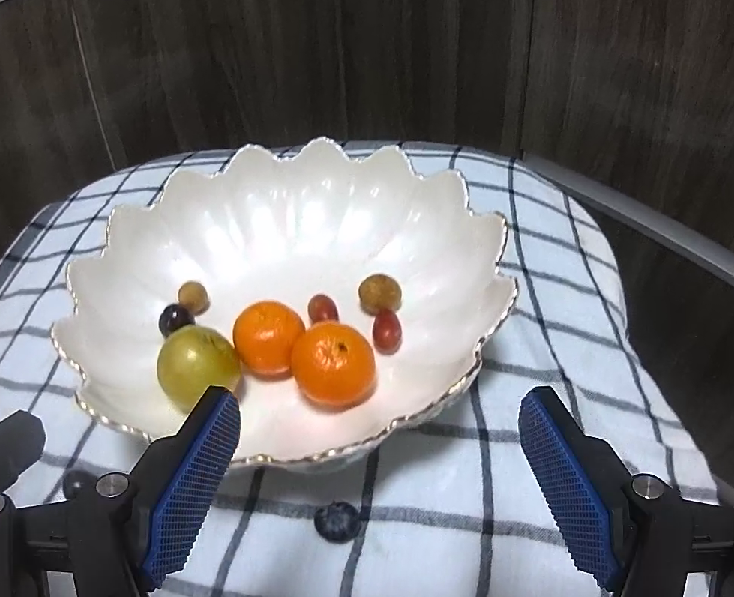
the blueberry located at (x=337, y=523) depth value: 201 millimeters
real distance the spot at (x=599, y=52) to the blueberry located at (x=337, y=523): 515 millimeters
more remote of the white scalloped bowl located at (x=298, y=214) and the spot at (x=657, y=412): the white scalloped bowl located at (x=298, y=214)
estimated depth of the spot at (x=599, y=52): 416 millimeters
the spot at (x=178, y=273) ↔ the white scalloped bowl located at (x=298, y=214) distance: 109 millimeters
